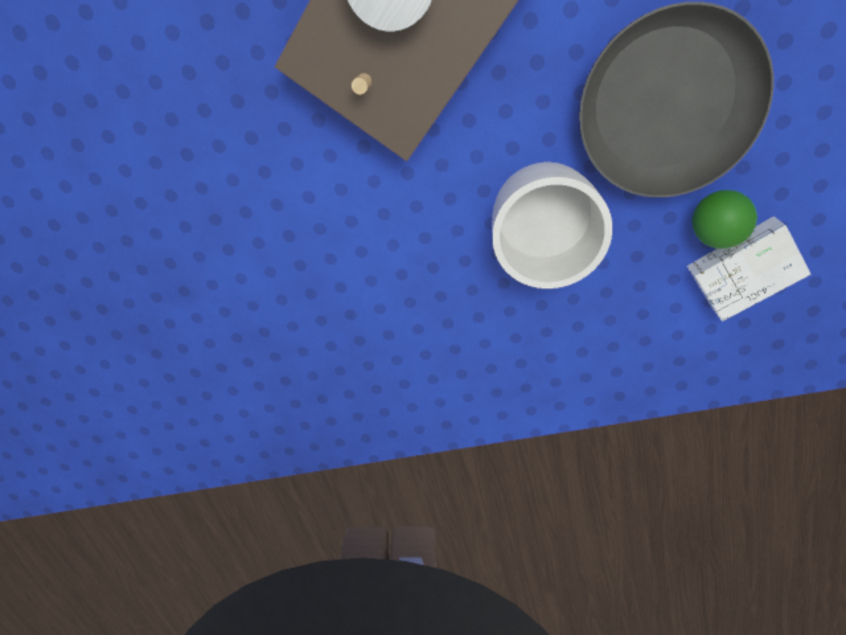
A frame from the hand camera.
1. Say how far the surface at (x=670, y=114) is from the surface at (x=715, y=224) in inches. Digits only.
2.7
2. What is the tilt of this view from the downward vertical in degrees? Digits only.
29
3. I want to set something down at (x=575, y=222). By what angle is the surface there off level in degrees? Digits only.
0
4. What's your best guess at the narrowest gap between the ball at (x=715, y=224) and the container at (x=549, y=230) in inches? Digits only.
2.1
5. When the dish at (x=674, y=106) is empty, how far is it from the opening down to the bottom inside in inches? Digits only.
0.8
